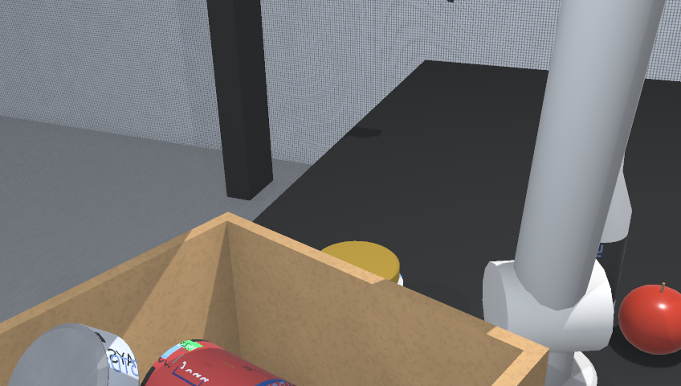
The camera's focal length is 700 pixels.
> I want to know how far pixel [149, 358] is from the camera. Measure in meters.
Approx. 0.573 m.
> Tell me the distance from the viewpoint to pixel [594, 314]. Measure in meters.
Approx. 0.559 m.
> Measure pixel [149, 358] to pixel [594, 314], straight line. Measure in meters.
Approx. 0.362 m.
> Give me the range from the camera to pixel [588, 133]. Measure in meters.
Approx. 0.463 m.
